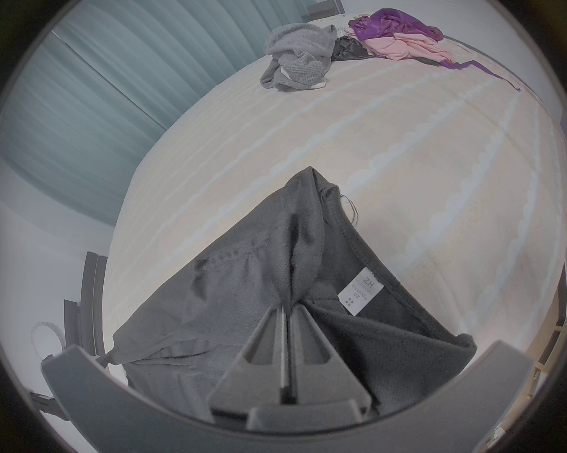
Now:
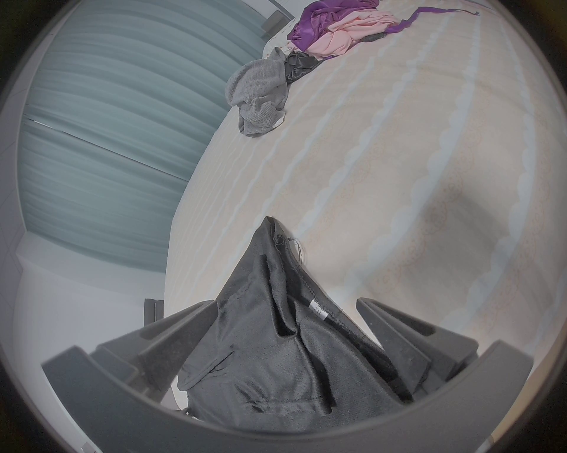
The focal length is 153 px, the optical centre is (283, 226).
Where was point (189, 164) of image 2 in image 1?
[174, 112]
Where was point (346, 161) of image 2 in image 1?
[405, 139]
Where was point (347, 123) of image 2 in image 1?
[404, 111]
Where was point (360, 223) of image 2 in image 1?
[421, 196]
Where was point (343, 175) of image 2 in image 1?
[402, 149]
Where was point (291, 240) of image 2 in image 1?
[335, 195]
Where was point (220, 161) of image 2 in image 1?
[223, 108]
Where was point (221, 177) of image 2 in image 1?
[221, 122]
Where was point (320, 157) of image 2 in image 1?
[375, 127]
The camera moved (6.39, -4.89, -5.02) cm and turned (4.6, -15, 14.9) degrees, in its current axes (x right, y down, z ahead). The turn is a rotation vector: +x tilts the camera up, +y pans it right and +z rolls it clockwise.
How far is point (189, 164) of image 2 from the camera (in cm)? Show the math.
Match in image 1: (174, 112)
Lens distortion: too large to triangulate
Depth ≈ 127.6 cm
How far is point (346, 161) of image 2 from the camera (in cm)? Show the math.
Match in image 1: (405, 139)
Lens distortion: too large to triangulate
Depth ≈ 14.6 cm
